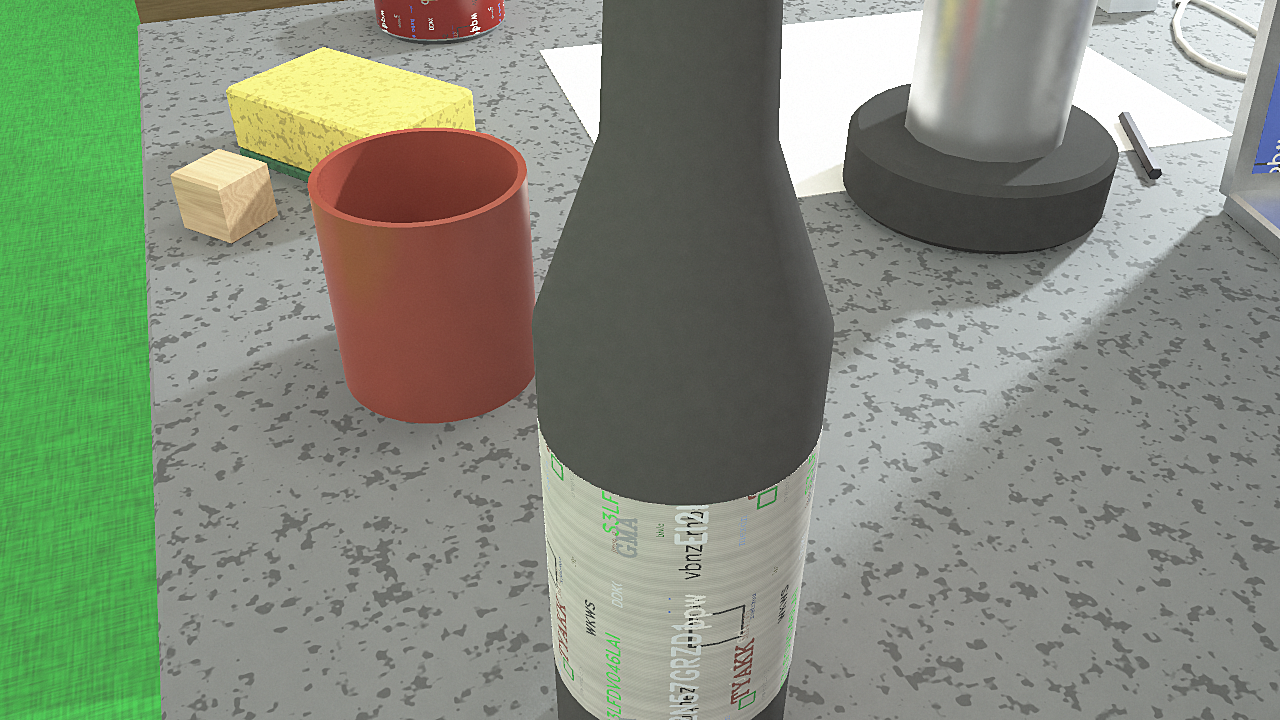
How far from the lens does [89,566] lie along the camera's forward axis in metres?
1.559

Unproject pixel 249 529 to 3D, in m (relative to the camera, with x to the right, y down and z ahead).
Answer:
(-0.129, 0.056, 0.363)

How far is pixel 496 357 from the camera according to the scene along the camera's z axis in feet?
1.316

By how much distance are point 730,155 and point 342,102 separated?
405mm

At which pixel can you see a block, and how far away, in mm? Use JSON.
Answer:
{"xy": [224, 195], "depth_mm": 495}

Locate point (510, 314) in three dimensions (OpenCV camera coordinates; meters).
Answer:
(-0.047, -0.016, 0.397)

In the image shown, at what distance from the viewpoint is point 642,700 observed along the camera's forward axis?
246mm

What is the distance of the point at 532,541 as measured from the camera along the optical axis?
0.359m

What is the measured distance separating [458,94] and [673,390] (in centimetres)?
39.4

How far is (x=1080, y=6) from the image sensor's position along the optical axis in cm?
46.4

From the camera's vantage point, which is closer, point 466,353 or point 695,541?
point 695,541

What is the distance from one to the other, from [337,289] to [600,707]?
19.4 cm

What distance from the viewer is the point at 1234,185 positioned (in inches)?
20.75

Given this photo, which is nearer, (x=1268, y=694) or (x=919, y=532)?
(x=1268, y=694)

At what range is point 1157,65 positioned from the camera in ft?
2.253

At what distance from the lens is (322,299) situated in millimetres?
473

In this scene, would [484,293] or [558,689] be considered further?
[484,293]

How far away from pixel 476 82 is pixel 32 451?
1.431 metres
